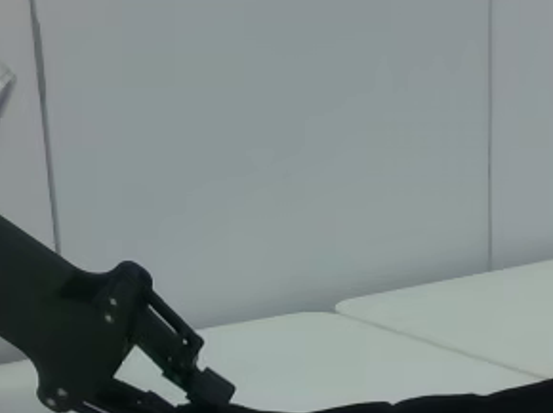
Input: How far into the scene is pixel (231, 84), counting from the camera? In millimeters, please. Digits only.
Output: 874
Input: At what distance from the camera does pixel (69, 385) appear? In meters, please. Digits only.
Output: 0.560
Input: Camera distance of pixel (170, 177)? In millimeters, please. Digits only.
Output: 861
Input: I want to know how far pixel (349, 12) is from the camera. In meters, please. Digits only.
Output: 0.915
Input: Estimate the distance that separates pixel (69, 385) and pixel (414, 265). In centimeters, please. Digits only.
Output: 48.3
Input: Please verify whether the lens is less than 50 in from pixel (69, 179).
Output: Yes
